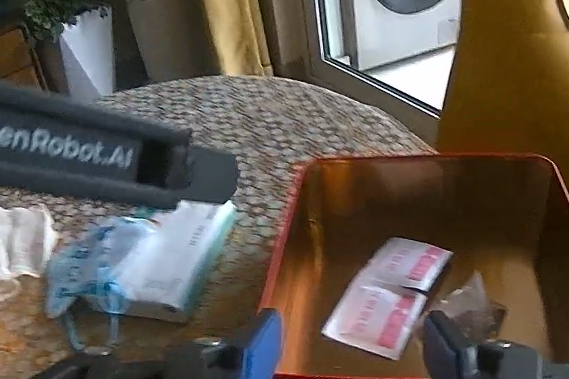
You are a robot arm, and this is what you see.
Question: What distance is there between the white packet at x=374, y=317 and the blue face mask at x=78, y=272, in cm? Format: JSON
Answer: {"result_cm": 22.5}

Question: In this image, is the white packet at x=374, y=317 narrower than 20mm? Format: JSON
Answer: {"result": false}

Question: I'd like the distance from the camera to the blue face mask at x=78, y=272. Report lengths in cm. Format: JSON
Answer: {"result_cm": 33.7}

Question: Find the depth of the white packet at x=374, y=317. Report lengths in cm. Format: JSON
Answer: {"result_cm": 29.5}

